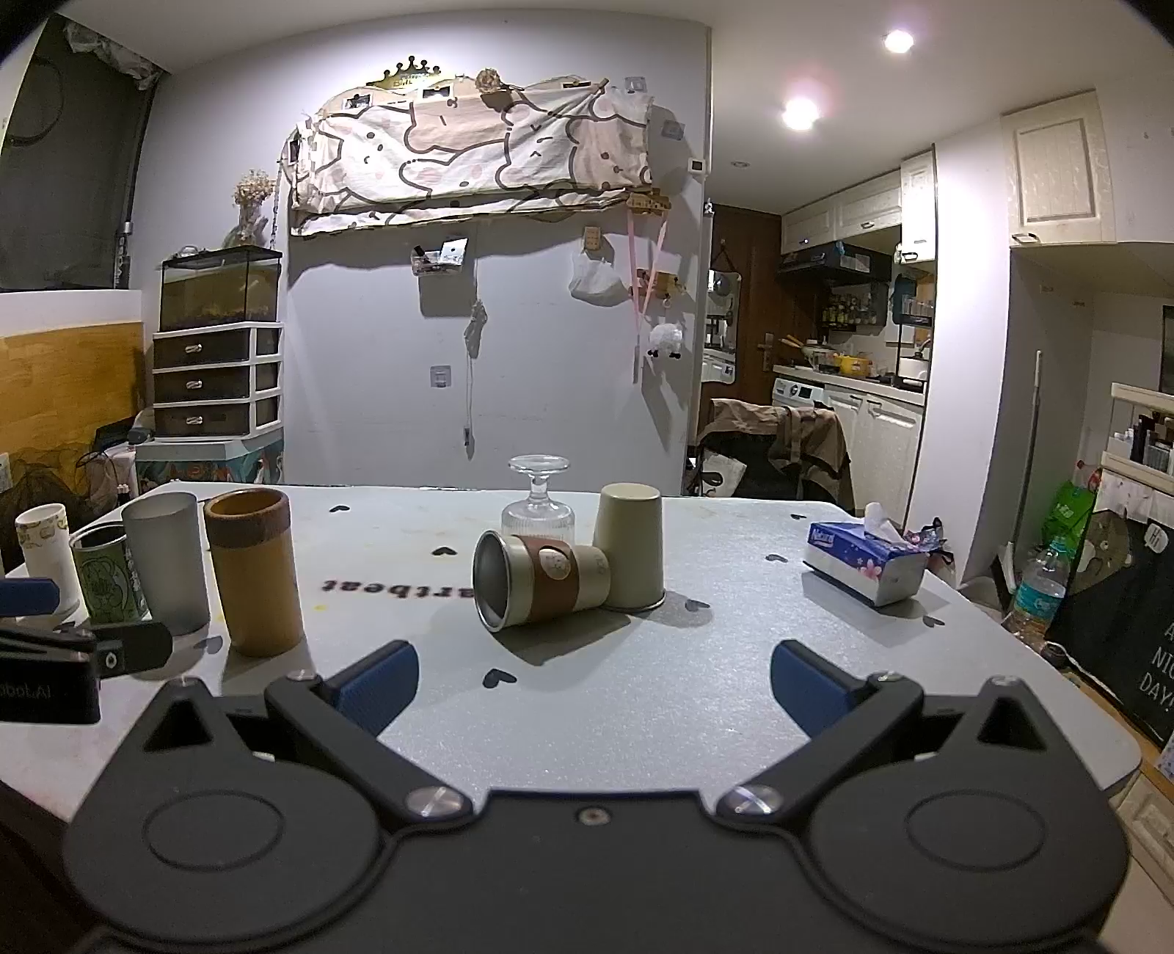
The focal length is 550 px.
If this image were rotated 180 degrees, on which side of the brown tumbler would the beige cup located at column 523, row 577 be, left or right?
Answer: left
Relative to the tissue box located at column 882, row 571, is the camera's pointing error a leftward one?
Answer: yes
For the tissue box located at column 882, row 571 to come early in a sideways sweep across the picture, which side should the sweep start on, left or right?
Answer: right
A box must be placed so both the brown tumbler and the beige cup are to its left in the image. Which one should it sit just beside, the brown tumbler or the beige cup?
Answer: the beige cup
